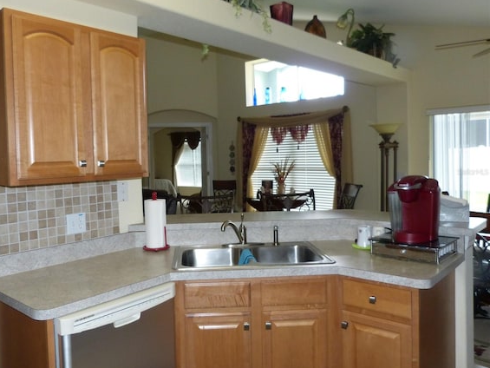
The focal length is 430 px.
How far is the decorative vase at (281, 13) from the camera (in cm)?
317.6
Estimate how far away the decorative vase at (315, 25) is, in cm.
370.7
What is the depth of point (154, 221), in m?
2.48
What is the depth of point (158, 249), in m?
2.48
